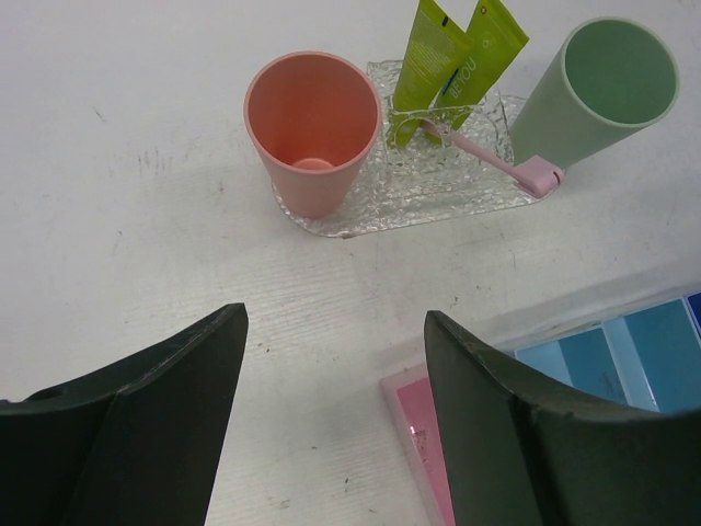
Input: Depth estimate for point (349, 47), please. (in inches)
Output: about 17.0in
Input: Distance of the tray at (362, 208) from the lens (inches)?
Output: about 15.8in
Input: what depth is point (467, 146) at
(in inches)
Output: about 13.1in
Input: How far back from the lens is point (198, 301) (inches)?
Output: about 14.7in
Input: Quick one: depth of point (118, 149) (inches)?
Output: about 15.4in
